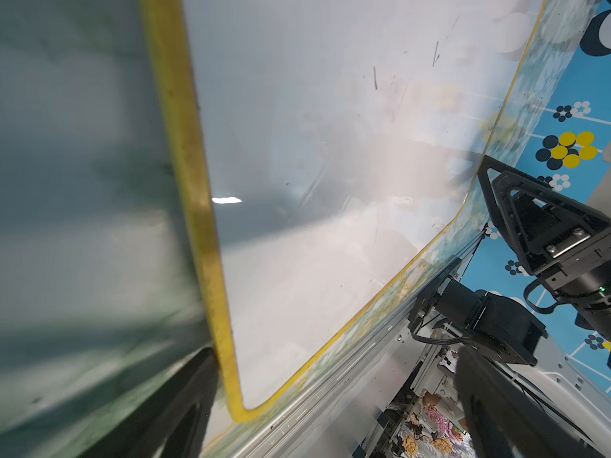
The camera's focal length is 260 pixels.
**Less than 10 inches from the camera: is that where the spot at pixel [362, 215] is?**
Yes

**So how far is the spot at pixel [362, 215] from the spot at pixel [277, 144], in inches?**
They're about 2.8 inches apart.

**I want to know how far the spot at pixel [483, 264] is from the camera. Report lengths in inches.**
Estimated at 26.3 inches.

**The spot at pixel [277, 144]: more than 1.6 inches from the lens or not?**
Yes

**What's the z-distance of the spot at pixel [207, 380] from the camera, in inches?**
Approximately 3.8 inches.

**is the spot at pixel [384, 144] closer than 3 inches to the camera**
No

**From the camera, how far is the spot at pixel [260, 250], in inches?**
Maybe 4.0 inches.

